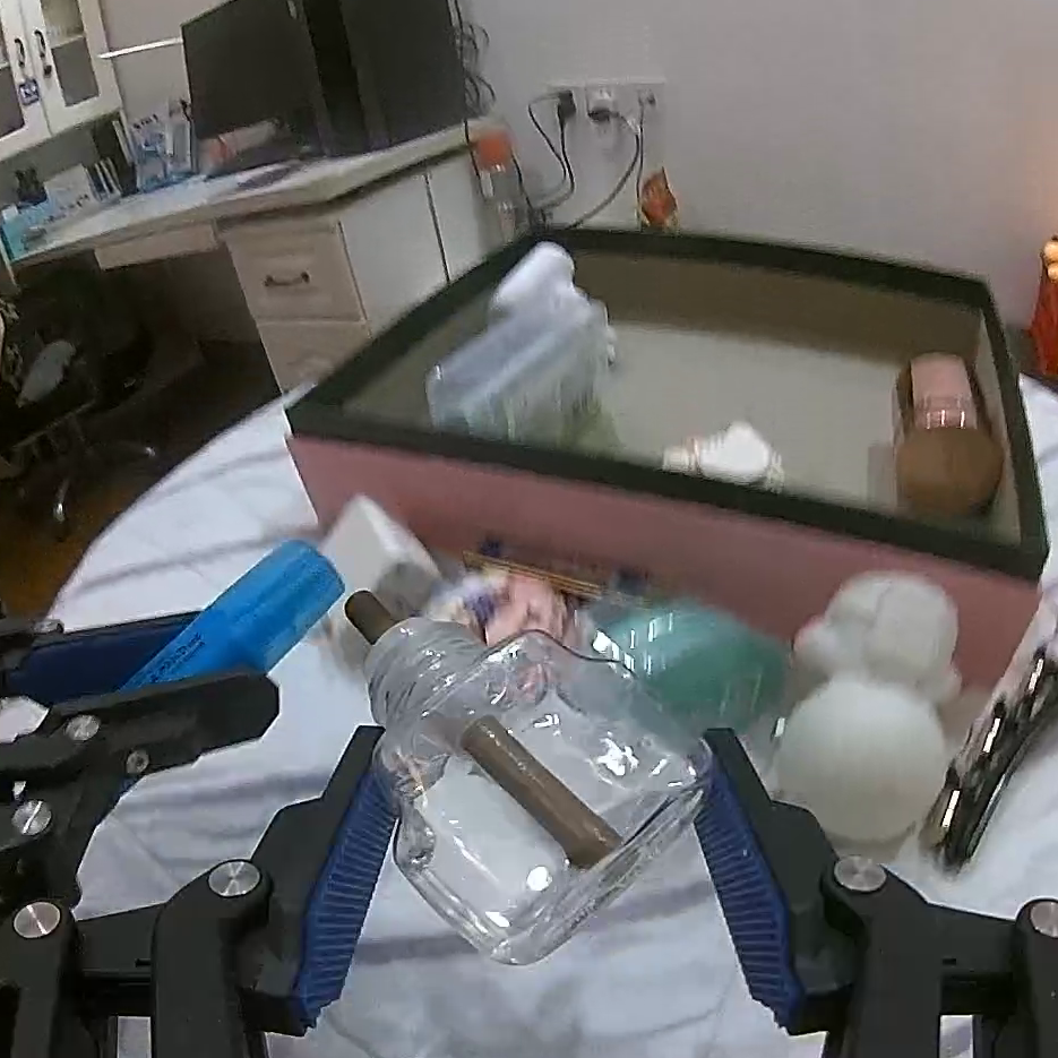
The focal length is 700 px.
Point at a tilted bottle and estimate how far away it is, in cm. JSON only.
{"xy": [543, 792], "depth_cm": 10.1}
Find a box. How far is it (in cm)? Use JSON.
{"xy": [668, 521], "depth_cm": 21.4}
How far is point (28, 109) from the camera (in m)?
1.380
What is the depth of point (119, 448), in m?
1.783
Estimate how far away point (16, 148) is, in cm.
141.5
